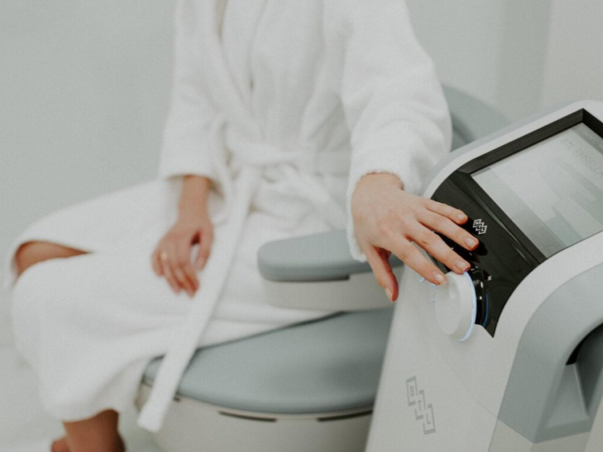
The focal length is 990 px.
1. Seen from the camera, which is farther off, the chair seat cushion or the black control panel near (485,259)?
The chair seat cushion
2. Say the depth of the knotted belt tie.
1.51m
